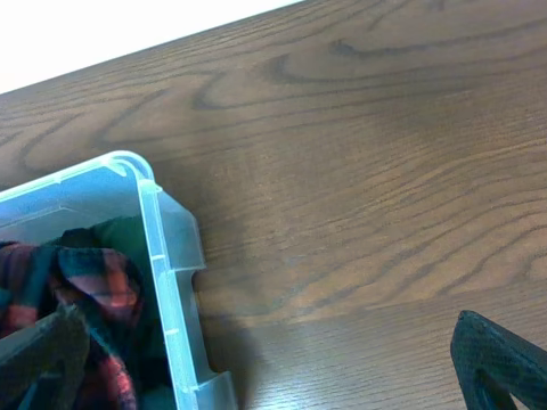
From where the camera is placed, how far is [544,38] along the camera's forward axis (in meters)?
0.373

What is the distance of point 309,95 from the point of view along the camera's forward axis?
1.335ft

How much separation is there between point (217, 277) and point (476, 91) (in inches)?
12.83

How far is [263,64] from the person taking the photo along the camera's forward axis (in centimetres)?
42.5

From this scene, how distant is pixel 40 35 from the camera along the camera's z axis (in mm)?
402

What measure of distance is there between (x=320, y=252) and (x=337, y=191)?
0.210 ft

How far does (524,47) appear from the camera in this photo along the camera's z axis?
37.5 cm

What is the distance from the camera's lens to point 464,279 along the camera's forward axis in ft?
1.116

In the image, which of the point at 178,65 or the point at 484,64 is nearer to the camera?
the point at 484,64

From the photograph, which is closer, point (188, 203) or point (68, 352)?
point (68, 352)

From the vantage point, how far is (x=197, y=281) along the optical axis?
38.5 cm

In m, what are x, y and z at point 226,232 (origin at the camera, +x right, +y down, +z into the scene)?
(-0.050, 0.029, 0.391)

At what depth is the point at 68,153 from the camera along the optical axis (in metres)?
0.448

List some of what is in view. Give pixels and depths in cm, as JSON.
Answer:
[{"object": "container", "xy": [177, 308], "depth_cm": 26.2}]

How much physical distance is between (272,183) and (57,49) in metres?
0.305

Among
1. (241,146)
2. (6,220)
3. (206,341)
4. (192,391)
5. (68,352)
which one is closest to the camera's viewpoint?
(68,352)

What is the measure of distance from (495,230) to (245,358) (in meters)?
0.266

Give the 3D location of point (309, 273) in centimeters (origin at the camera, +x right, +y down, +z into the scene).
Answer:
(3.5, 6.8, 36.7)
